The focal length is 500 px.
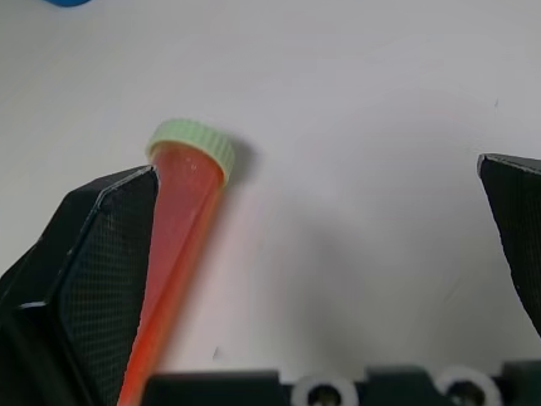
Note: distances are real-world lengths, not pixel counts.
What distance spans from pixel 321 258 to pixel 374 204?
0.031 metres

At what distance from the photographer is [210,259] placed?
186 millimetres

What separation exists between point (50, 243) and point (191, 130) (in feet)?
0.422

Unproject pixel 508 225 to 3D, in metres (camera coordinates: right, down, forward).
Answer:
(0.044, 0.004, 0.091)

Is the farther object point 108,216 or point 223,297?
point 223,297

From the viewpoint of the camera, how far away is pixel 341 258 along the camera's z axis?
0.182 meters

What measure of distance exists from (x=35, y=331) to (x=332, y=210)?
144 mm

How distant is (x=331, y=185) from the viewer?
0.201 metres

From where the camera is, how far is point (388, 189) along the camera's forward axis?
0.646ft

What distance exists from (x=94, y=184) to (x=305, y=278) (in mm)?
111

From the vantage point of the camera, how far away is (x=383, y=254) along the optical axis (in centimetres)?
18.1

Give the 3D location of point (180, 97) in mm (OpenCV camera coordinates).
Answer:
(-43, -51, 237)

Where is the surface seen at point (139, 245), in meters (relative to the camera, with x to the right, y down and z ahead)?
(-0.023, 0.008, 0.089)

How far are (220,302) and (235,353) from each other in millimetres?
19

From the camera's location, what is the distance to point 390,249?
18.2 centimetres

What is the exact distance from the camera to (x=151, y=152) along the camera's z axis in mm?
197

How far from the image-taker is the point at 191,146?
7.43 inches

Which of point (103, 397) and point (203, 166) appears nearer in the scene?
point (103, 397)

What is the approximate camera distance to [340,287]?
17.7cm

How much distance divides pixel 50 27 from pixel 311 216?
0.196 metres
